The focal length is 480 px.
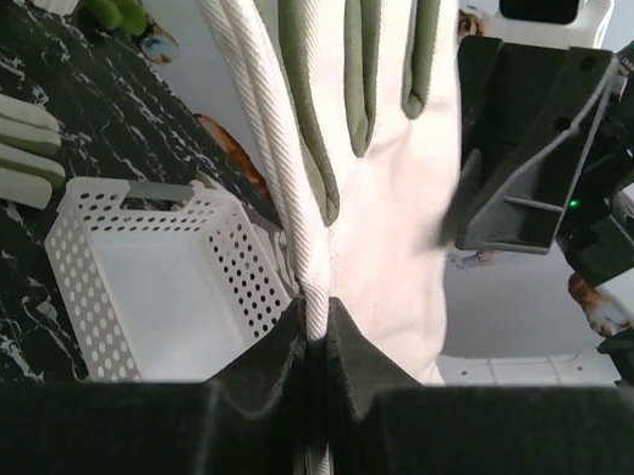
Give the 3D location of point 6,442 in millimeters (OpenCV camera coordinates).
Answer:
(-21, 14, 32)

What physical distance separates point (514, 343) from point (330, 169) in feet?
2.95

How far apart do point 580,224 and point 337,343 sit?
0.937 ft

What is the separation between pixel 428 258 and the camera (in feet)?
0.64

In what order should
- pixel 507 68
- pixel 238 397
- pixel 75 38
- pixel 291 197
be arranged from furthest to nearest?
pixel 75 38 → pixel 507 68 → pixel 291 197 → pixel 238 397

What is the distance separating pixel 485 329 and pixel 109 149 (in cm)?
73.1

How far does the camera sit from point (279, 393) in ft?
0.23

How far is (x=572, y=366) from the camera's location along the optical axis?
0.49 meters

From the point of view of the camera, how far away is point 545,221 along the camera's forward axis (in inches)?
8.85

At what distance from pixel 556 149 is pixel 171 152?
57.8cm

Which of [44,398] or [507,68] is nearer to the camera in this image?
[44,398]

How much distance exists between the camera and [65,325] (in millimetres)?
427

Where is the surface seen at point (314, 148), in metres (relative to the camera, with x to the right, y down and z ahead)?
(-0.001, -0.024, 0.131)

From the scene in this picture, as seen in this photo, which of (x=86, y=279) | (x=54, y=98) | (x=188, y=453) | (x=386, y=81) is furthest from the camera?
(x=54, y=98)

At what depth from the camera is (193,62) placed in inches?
33.53

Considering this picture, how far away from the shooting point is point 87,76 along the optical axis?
662 mm

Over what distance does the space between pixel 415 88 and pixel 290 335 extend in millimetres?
104

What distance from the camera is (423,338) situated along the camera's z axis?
0.672 ft

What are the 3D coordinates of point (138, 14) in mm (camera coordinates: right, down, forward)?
(-311, -390, 837)

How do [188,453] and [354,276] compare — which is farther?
[354,276]

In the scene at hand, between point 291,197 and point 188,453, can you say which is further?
point 291,197

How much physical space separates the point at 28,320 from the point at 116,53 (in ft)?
1.63

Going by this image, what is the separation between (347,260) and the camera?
0.16m
